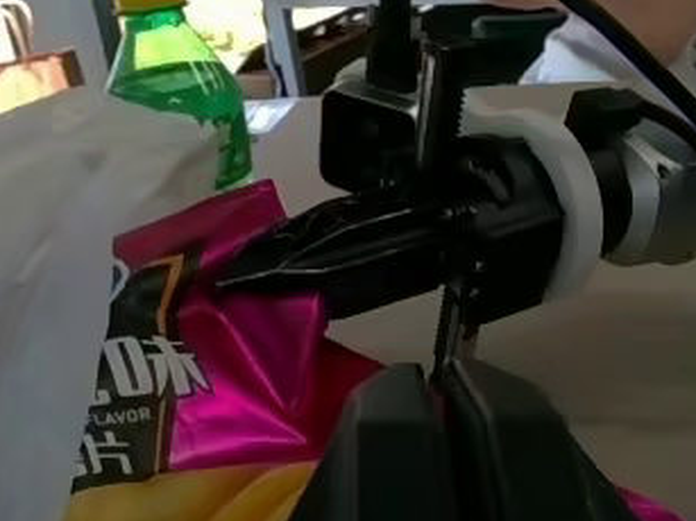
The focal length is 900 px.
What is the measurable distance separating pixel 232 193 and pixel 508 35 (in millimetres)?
94

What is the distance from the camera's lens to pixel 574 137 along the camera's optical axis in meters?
0.295

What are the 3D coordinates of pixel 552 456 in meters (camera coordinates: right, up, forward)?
(0.017, -0.016, 0.072)

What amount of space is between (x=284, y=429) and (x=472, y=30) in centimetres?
13.5

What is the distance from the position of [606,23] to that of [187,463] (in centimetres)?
20.0

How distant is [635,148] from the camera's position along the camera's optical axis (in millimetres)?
296

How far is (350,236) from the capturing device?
10.12 inches

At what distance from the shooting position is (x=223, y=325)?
0.727ft

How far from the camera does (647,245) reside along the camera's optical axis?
298 mm

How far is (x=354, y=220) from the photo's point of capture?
0.262m

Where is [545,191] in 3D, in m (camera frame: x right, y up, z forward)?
(0.061, 0.021, 0.282)

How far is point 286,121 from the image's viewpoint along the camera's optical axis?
0.742 metres

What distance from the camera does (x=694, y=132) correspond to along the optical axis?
0.291 meters

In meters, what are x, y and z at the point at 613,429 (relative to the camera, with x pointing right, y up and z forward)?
(0.088, -0.057, 0.296)

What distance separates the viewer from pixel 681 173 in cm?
29.1

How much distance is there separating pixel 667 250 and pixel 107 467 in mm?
209

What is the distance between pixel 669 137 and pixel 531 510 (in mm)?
256
